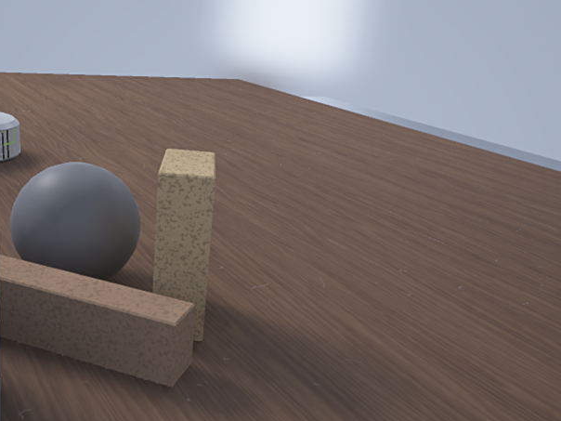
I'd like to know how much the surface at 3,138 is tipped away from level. About 90°
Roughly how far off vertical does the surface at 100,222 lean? About 23°
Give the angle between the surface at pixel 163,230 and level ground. About 90°
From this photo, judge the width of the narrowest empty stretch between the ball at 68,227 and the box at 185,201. About 15 millimetres
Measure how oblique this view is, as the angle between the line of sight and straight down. About 71°
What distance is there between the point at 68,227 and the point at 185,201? About 67 millimetres
